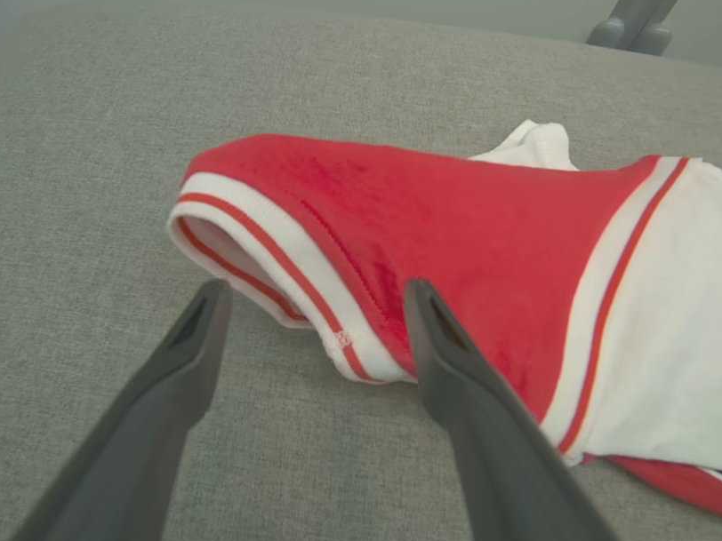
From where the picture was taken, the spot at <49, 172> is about 22.0 cm away.
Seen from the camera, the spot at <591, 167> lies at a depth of 26.1 cm.
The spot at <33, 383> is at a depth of 16.7 cm.
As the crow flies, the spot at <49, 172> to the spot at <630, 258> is 28.7 cm.
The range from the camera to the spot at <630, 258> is 18.9 cm.
